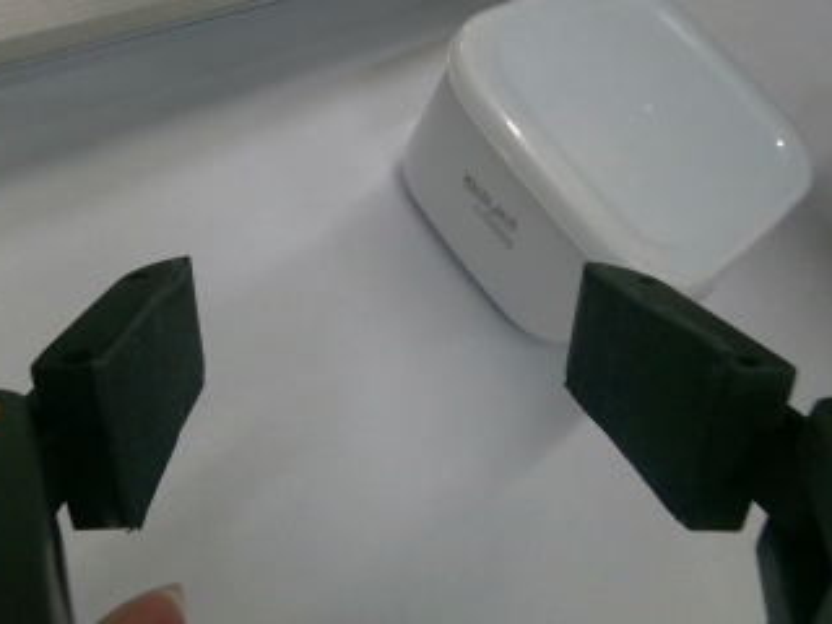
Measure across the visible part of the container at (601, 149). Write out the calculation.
Physical size ≈ 12.8 cm
Edges: (466, 266), (711, 41)
Size in the image = √((711 - 466)² + (266 - 41)²) = 333 px
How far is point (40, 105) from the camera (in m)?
0.197
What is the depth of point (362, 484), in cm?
17.5
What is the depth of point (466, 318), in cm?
21.3
